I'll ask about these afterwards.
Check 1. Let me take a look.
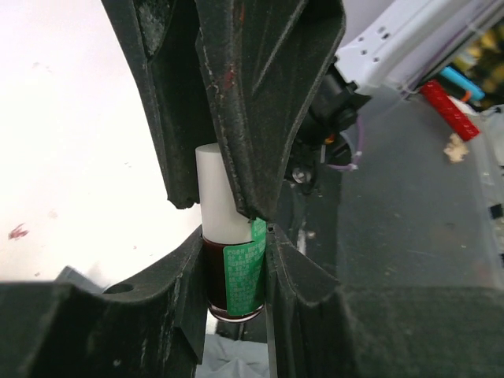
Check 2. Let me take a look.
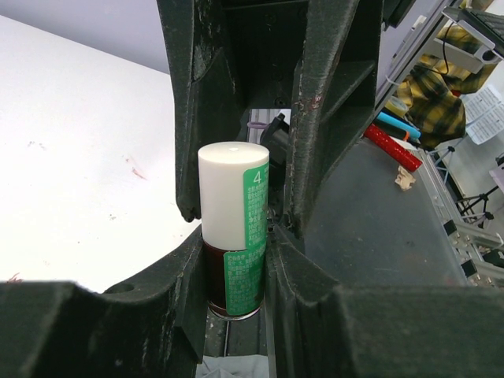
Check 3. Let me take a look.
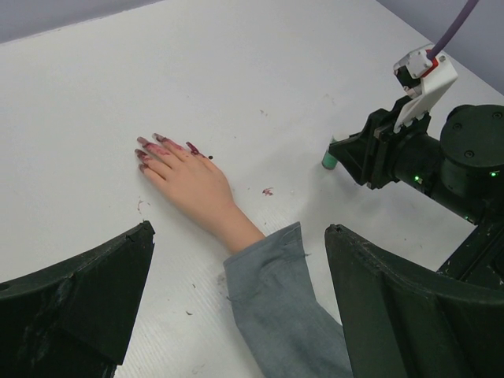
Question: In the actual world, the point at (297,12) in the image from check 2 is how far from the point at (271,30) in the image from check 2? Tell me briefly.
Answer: Somewhere around 0.013 m.

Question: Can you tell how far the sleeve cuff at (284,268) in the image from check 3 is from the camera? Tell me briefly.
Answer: 0.356 m, roughly.

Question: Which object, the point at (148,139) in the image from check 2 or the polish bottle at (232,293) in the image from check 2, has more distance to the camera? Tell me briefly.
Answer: The farther one is the point at (148,139) in the image from check 2.

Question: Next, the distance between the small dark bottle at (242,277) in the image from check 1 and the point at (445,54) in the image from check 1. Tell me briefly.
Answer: Estimated: 0.742 m.

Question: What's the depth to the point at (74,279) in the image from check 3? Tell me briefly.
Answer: It's 0.085 m away.

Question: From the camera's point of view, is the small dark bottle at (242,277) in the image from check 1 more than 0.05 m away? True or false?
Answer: true

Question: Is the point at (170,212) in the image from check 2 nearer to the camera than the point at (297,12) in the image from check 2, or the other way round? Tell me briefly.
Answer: Pretty sure it's the point at (297,12) in the image from check 2.

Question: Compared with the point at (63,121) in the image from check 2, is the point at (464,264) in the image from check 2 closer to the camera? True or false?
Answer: false

